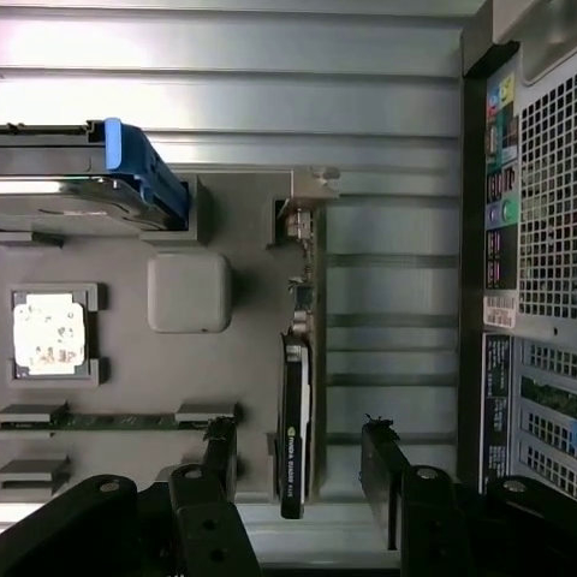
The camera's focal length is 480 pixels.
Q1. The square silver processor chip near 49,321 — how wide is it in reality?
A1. Something like 1.7 inches.

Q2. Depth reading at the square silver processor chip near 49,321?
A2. Around 11.4 inches.

